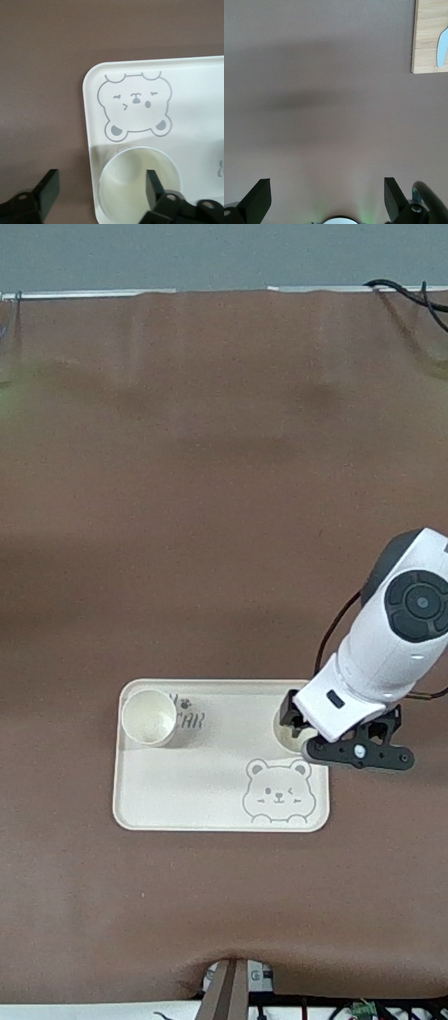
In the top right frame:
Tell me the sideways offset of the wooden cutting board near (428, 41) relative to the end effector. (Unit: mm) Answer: right: 200
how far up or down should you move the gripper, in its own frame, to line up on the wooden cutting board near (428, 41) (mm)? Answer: up: 177
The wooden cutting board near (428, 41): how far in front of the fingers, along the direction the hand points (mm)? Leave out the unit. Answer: 259
